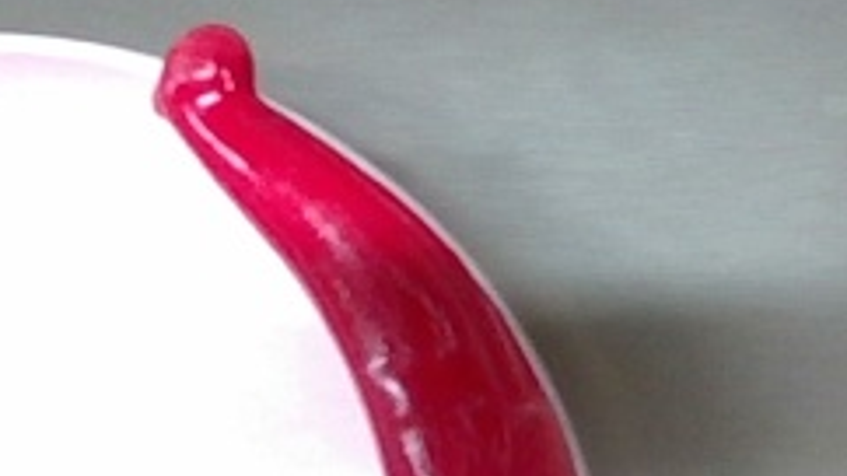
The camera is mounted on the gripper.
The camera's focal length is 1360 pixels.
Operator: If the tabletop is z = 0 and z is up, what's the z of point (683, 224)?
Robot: 0 mm
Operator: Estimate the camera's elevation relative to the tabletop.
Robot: 242 mm
